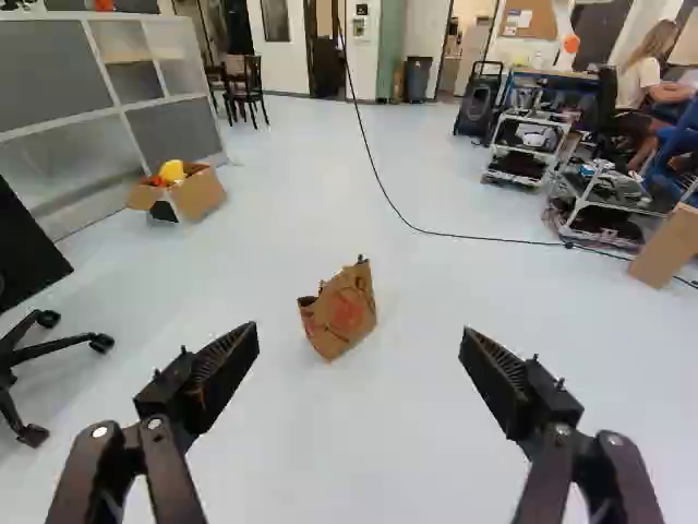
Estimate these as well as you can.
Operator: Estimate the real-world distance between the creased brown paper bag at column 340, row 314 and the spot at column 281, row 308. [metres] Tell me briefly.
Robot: Close to 0.41 meters.
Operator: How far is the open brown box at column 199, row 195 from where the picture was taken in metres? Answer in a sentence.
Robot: That's 1.90 meters.
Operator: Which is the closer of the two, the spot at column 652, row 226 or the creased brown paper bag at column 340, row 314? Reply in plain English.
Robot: The creased brown paper bag at column 340, row 314, by the look of it.
